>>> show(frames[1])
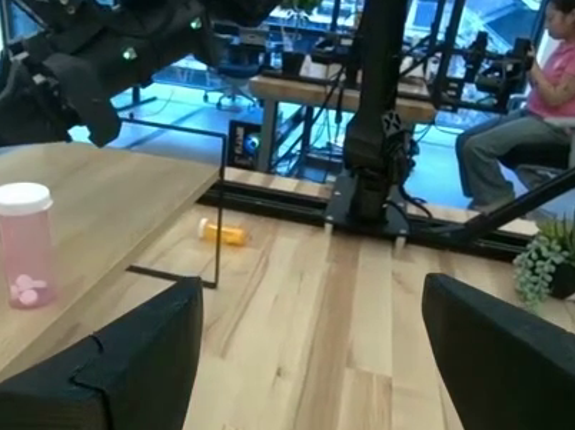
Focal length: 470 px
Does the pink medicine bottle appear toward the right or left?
left
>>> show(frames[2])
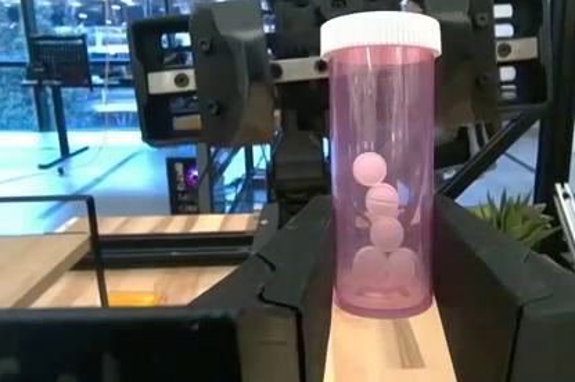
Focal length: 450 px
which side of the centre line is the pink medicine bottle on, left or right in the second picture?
right
